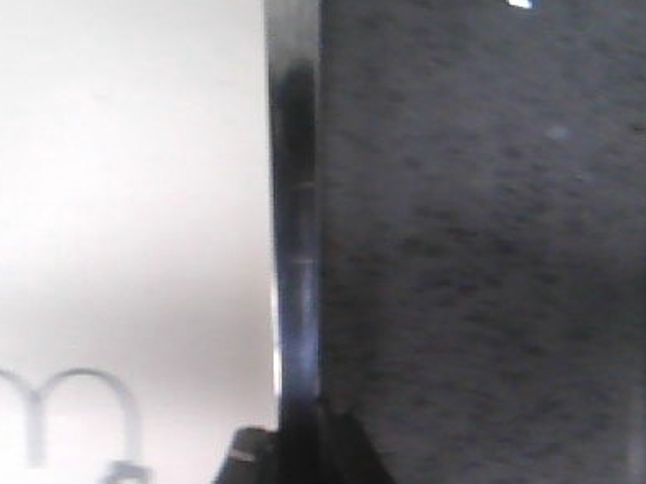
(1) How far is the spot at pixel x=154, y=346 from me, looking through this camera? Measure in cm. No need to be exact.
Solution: 19 cm
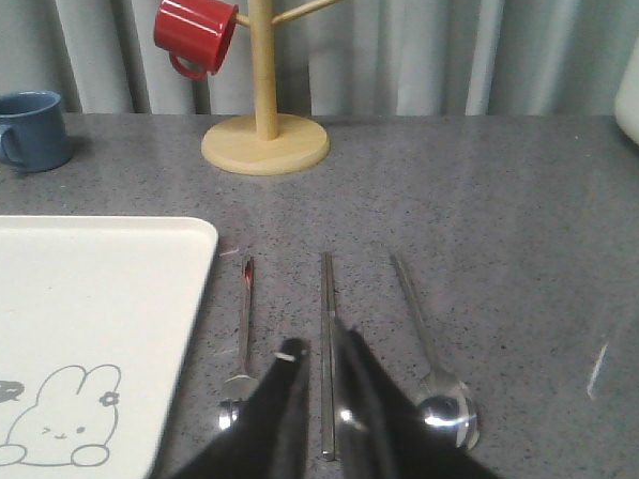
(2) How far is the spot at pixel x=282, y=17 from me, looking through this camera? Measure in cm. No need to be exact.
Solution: 54 cm
